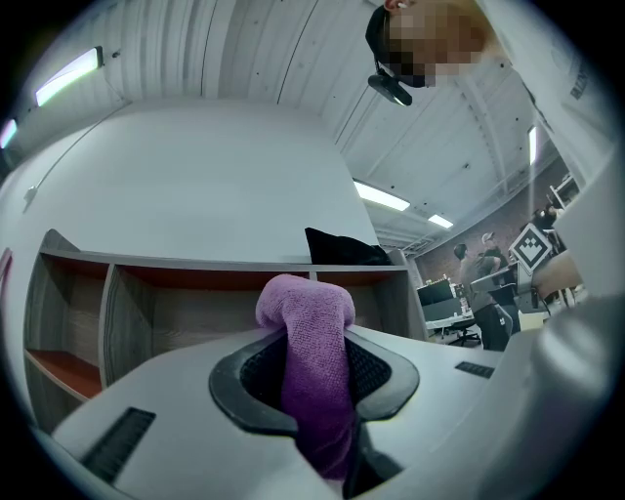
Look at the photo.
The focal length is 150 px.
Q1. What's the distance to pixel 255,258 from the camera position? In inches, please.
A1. 13.3

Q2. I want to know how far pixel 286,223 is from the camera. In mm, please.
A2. 419

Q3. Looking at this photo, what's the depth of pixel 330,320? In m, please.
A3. 0.089

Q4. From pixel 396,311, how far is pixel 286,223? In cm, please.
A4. 38.7

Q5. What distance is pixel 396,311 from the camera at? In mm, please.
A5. 334

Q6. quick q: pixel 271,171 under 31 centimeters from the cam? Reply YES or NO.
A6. NO

